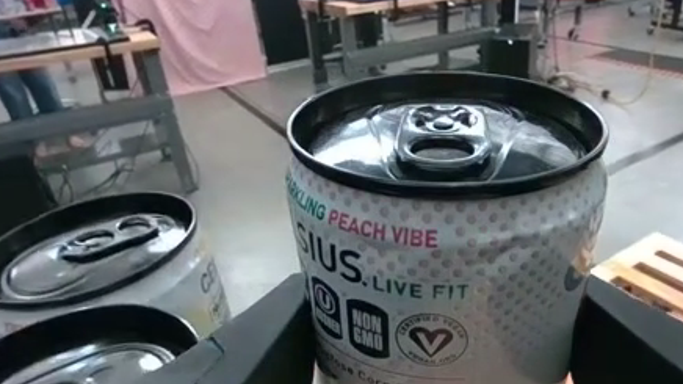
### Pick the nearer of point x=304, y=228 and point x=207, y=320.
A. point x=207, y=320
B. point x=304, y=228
B

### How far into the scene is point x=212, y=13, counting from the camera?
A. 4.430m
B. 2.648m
A

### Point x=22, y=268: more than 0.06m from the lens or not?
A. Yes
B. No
A

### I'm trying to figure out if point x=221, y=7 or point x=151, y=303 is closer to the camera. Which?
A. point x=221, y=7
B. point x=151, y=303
B

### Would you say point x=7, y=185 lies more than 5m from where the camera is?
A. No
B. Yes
A

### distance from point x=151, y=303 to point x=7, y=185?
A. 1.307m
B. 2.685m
B

